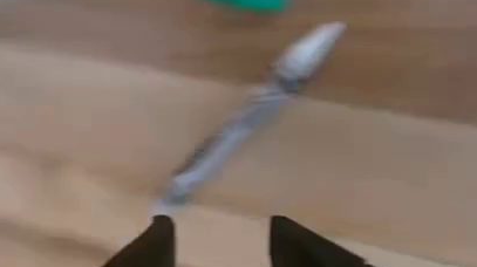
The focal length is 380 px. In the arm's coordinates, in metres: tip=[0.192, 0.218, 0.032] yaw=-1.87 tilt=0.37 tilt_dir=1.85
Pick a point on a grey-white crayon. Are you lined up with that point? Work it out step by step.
Grey-white crayon: pixel (244, 120)
Spot straight below the gripper: (255, 161)
Error right in the picture ≈ -0.005 m
Error up in the picture ≈ 0.016 m
Picture right, in the arm's axes = (cos(yaw), sin(yaw)) = (cos(-1.87), sin(-1.87)) = (-0.295, -0.956)
Picture up, in the arm's axes = (-sin(yaw), cos(yaw)) = (0.956, -0.295)
Move = error right × picture right + error up × picture up = -0.005 × (-0.295, -0.956) + 0.016 × (0.956, -0.295) = (0.017, 0.000) m
Goal = tip + move = (0.192, 0.218) + (0.017, 0.000) = (0.209, 0.218) m
Distance to move = √(0.017² + 0.000²) = 0.017 m
Lined up (within 0.02 m)? 0.017 < 0.02, so yes
